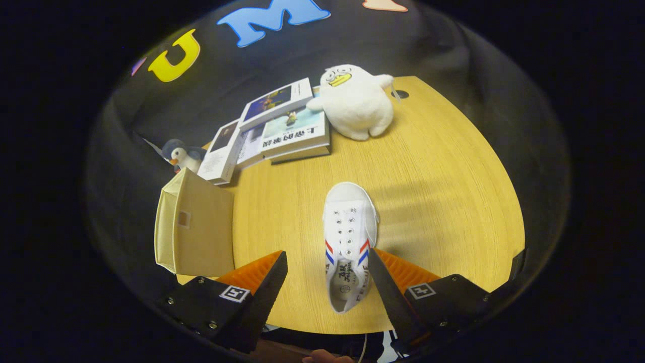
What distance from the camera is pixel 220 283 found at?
6.8 cm

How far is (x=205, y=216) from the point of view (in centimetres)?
30.0

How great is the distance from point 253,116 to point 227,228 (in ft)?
1.160

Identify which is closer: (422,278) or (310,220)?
(422,278)

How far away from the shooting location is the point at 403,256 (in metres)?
0.229

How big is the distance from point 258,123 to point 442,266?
1.829 feet

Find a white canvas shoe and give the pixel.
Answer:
[348, 237]

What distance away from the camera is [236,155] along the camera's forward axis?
0.431m

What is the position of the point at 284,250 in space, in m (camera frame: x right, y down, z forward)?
(-0.086, 0.142, 0.299)

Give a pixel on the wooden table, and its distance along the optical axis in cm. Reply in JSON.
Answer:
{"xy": [443, 201], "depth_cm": 24.5}

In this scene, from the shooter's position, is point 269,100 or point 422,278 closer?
point 422,278

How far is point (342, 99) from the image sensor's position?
0.896 feet

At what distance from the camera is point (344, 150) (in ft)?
1.185

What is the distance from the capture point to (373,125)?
1.031ft

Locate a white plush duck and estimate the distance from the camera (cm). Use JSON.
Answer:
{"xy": [355, 101], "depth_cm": 26.6}

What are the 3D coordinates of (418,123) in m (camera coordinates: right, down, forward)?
(0.224, -0.182, 0.339)

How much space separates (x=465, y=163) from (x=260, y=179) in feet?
1.616

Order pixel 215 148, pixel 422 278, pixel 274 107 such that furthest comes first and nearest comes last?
1. pixel 215 148
2. pixel 274 107
3. pixel 422 278

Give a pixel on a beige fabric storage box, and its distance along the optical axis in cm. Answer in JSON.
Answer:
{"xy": [194, 229], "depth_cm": 25.5}

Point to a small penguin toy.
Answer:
[181, 155]

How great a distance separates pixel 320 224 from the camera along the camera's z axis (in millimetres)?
302

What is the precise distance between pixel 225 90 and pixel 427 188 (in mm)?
805
